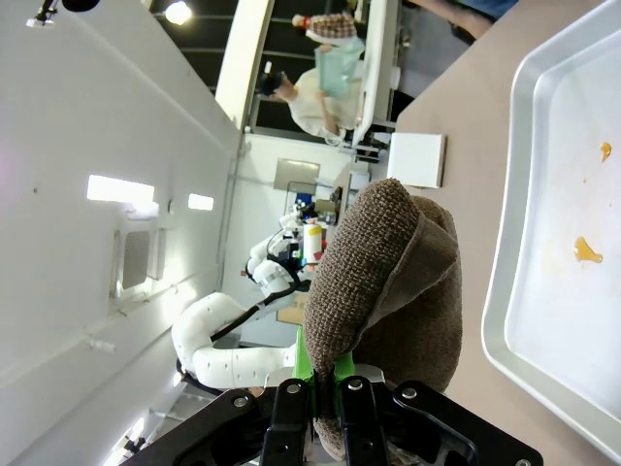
Q1. Estimate the distance between the camera and the brown cloth at pixel (389, 282).
1. 0.12 meters 2. 0.18 meters 3. 0.08 meters 4. 0.06 meters
A1. 1.

Q2. Who's farther from the camera here, the spot at (139, 70) or the spot at (45, 338)?
1. the spot at (139, 70) 2. the spot at (45, 338)
A2. 1.

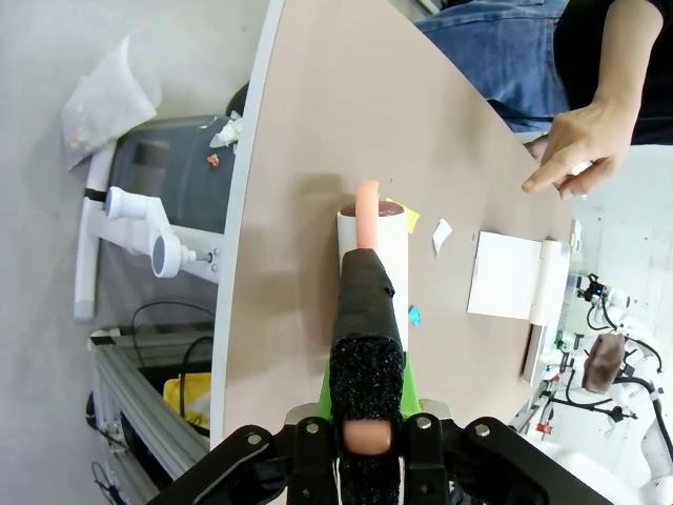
Q3. Estimate the distance between the camera and the drum at pixel (392, 237).
1. 0.23 meters 2. 0.11 meters 3. 0.48 meters
A3. 1.

Q4. Who's farther from the camera here, the spot at (379, 470) or the spot at (410, 317)?
1. the spot at (379, 470) 2. the spot at (410, 317)
A4. 2.

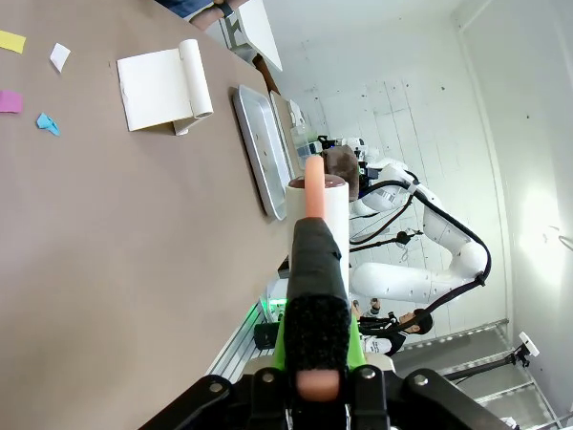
Q5. Estimate the distance between the camera and the spot at (45, 354).
1. 0.77 meters 2. 0.22 meters 3. 1.46 meters 4. 0.41 meters
A5. 2.

Q6. Who's farther from the camera here, the spot at (513, 198) or the scraps at pixel (2, 101)?
1. the spot at (513, 198) 2. the scraps at pixel (2, 101)
A6. 1.

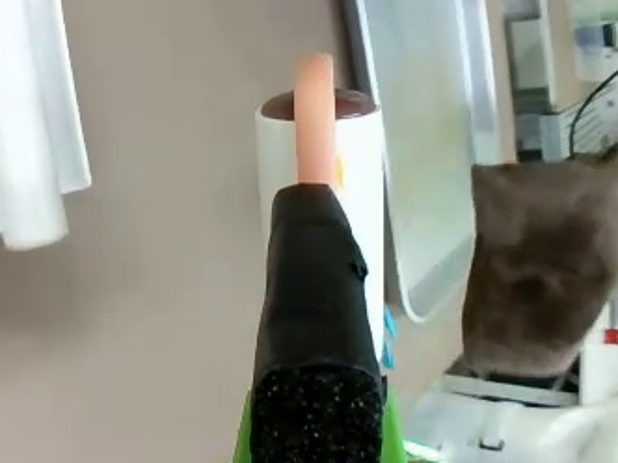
Q7. Estimate the distance between the camera and the tray at pixel (421, 110).
1. 0.69 meters 2. 0.45 meters
A7. 1.

Q8. Who's farther from the camera here, the spot at (386, 64) or the spot at (531, 346)?
1. the spot at (531, 346) 2. the spot at (386, 64)
A8. 2.

